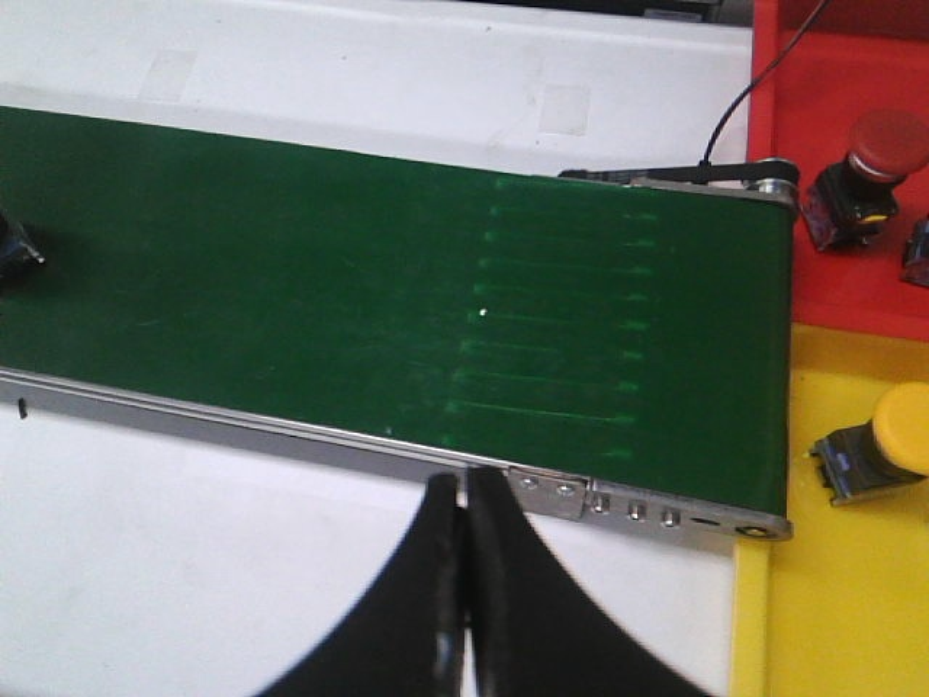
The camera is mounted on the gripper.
Query: I need to point straight at the yellow tray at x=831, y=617. How much left/right, how much up/down?
Result: In its own frame, the gripper should go toward the yellow tray by 16.4 cm to the right and 16.5 cm down.
Query: I need the approach-axis distance from the fingertips to the red button.
Result: The fingertips would draw even with the red button after a forward move of 25.8 cm.
Query: how far is the green conveyor belt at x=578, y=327 off the gripper centerline, left or right?
Result: Lining my fingers up with the green conveyor belt takes a sideways move of 4.9 cm to the right.
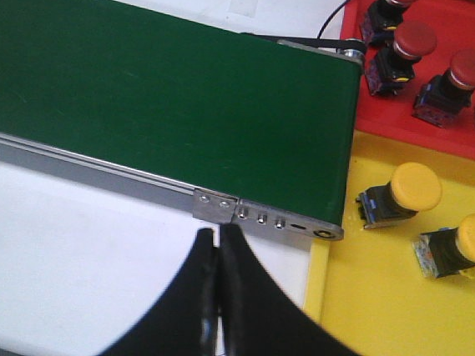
Query: I need to point straight at the yellow tray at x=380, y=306. How much left/right, how much up/down?
Result: In its own frame, the gripper should go toward the yellow tray by 13.2 cm to the right and 17.3 cm down.
Query: I need the approach-axis distance from the fingertips to the yellow tray.
Result: The fingertips would draw even with the yellow tray after a forward move of 17.7 cm.
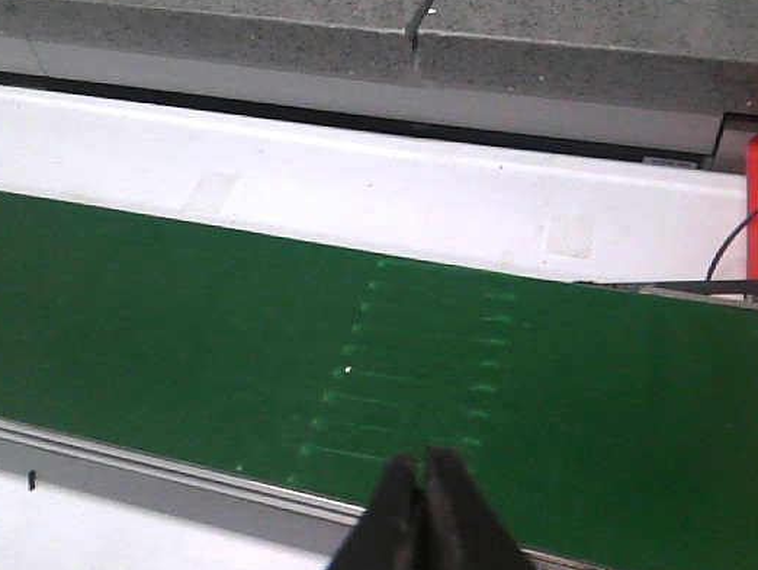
Query: I need the approach-axis distance from the fingertips to the green conveyor belt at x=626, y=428.
Result: The fingertips would draw even with the green conveyor belt after a forward move of 18.8 cm.
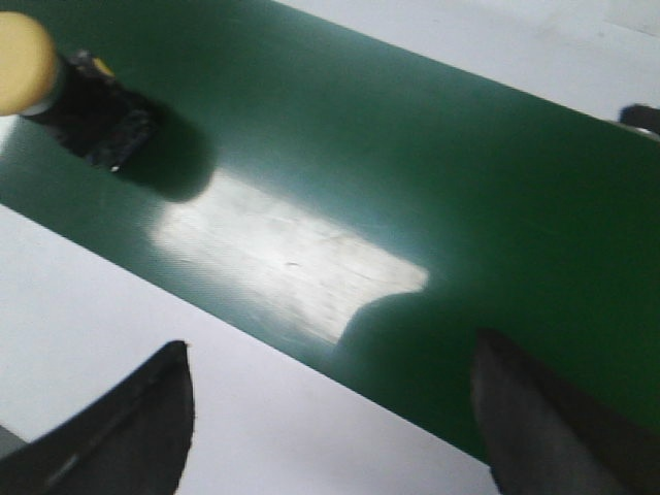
Query: I need the approach-axis distance from the fingertips to the yellow button.
Result: The fingertips would draw even with the yellow button after a forward move of 5.8 cm.
